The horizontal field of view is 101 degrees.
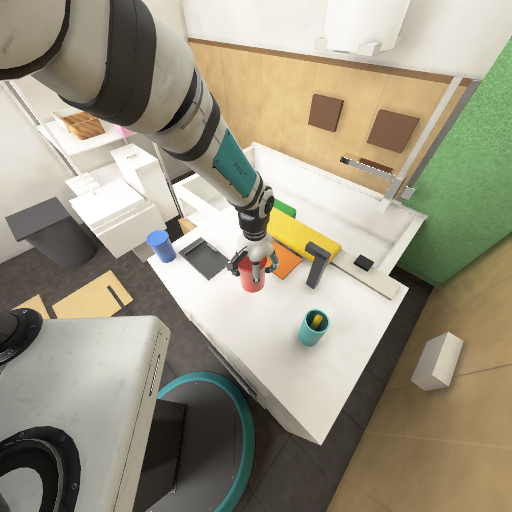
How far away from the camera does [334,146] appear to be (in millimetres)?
1702

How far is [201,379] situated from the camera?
1123 mm

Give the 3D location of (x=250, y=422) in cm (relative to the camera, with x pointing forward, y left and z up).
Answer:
(104.4, 2.7, -83.0)

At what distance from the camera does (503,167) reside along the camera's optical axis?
101.4 cm

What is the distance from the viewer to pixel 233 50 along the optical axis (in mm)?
1818

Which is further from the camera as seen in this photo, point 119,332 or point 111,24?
point 119,332

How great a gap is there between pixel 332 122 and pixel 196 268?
1523mm

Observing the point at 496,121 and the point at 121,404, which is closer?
the point at 121,404

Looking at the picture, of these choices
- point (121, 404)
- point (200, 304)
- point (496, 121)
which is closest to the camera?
point (121, 404)

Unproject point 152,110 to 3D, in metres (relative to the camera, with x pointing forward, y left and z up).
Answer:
(0.160, 0.079, 0.111)

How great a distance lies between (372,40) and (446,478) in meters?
1.655

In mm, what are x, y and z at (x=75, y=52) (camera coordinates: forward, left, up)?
(112, 97, 109)

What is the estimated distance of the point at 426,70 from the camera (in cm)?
113.5

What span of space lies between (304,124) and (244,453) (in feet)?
7.248

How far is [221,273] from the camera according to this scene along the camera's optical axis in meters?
0.831

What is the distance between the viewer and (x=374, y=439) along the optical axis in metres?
1.033

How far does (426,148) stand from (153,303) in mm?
2195

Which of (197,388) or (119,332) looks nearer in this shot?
(119,332)

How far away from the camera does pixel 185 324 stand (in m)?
1.570

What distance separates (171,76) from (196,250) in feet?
2.510

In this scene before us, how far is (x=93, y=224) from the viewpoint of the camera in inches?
54.96

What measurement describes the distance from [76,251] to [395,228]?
2599mm

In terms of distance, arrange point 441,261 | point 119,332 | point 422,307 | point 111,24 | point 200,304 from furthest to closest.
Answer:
point 422,307
point 441,261
point 200,304
point 119,332
point 111,24
